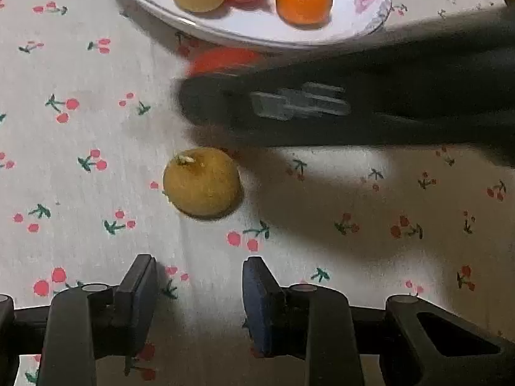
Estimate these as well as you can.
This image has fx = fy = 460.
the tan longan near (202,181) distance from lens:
18.2 cm
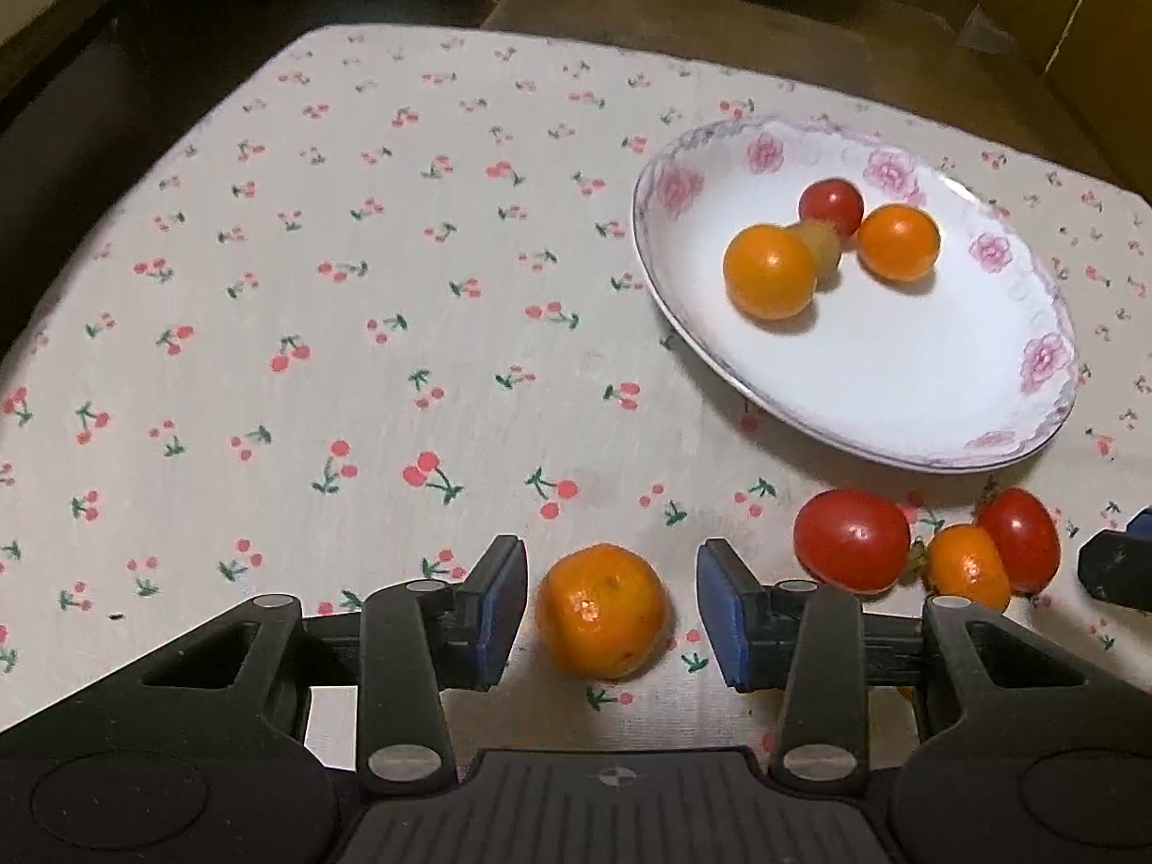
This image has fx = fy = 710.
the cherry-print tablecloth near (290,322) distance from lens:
23.4 cm
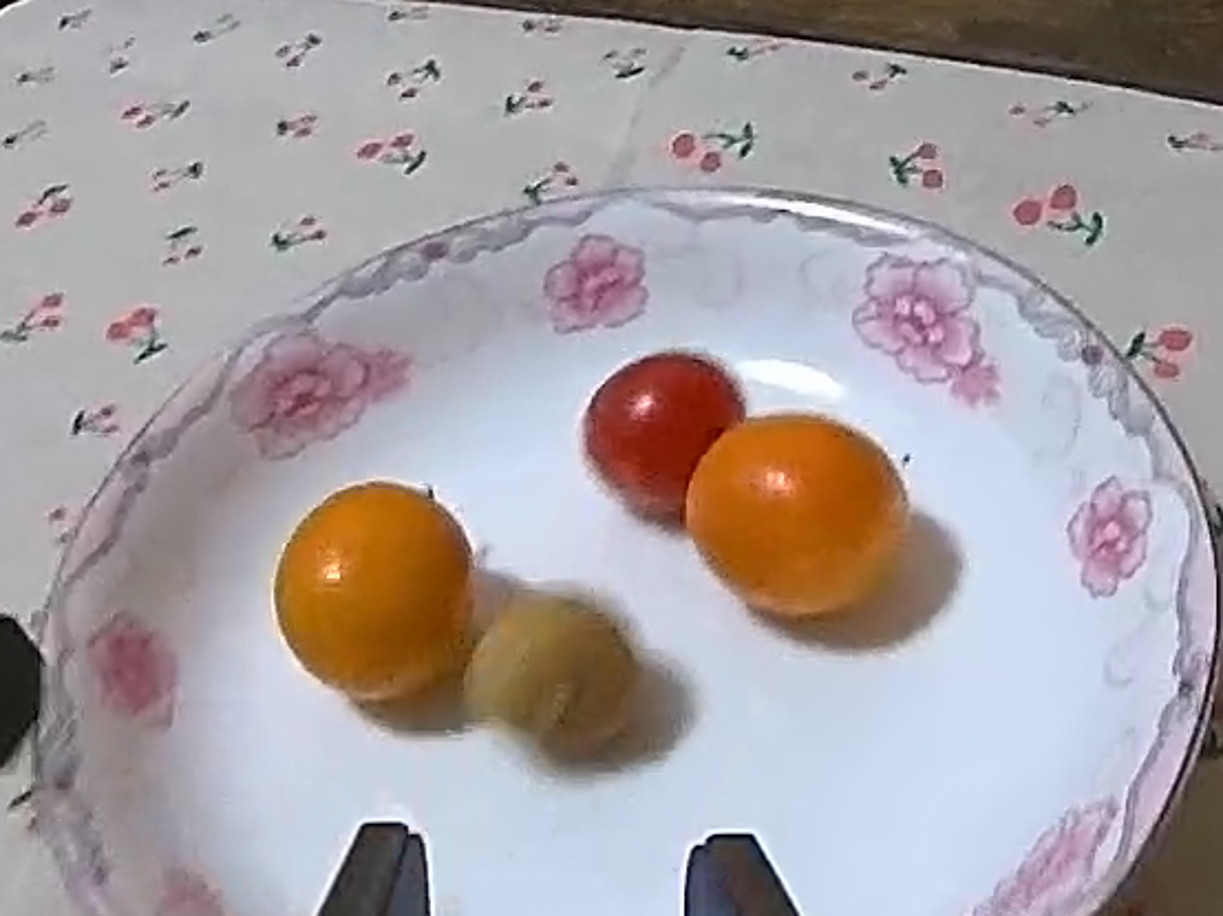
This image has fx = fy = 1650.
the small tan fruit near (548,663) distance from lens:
25.5 cm
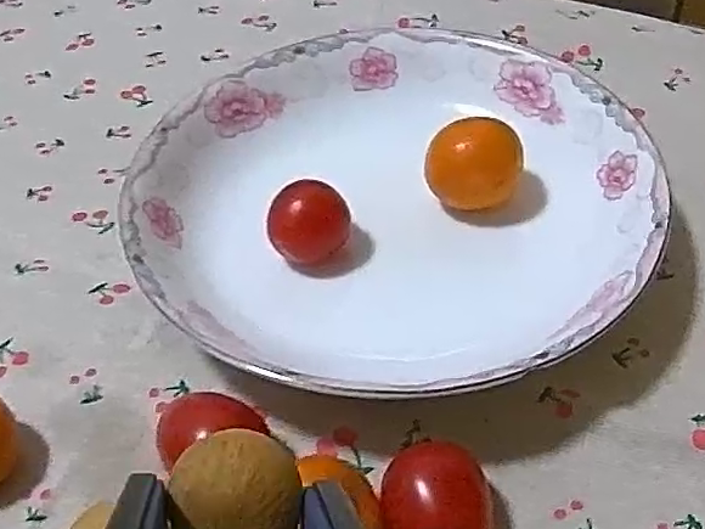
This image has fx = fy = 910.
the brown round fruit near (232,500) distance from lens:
14.0 cm
